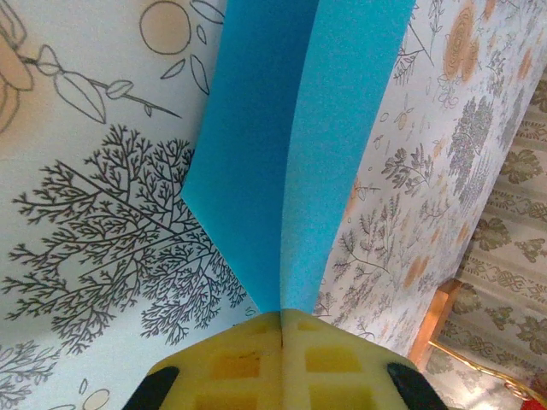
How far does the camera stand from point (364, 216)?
0.197 meters

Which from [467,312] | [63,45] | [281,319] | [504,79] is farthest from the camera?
[467,312]

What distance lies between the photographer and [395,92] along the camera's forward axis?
171 millimetres

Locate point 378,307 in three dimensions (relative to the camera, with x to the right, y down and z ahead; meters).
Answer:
(0.090, 0.090, 0.293)

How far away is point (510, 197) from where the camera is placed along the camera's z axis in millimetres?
638

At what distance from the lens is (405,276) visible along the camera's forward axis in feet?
1.073

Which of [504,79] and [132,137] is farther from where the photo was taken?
[504,79]

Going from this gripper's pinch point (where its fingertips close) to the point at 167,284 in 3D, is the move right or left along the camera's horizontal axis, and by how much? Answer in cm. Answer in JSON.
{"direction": "left", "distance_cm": 3.5}

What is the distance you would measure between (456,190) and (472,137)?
64 mm

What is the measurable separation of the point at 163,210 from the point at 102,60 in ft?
0.128

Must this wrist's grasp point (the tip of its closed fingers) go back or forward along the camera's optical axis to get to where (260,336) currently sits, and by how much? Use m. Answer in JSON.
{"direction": "back", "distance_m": 0.018}

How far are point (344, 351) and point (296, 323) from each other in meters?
0.015

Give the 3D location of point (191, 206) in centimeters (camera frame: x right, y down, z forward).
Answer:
(-2.3, 0.0, 9.1)

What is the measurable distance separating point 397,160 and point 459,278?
1.915ft

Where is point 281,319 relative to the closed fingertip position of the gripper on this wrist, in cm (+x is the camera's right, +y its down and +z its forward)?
(-0.1, -0.6, -1.2)

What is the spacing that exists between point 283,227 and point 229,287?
0.049m

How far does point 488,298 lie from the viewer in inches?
25.29

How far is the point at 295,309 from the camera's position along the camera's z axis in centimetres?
9.1

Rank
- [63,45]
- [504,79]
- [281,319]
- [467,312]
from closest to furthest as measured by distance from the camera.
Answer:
[63,45]
[281,319]
[504,79]
[467,312]

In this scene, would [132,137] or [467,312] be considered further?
[467,312]

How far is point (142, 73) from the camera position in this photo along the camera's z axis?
0.074m

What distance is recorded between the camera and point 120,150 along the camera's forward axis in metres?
0.076

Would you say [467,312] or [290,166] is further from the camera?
[467,312]

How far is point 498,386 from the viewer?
24.25 inches

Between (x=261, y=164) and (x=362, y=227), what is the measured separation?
13.2 cm

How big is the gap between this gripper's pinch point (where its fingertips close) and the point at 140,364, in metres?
0.048

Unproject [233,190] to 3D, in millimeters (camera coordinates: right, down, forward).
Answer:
(-11, -4, 87)
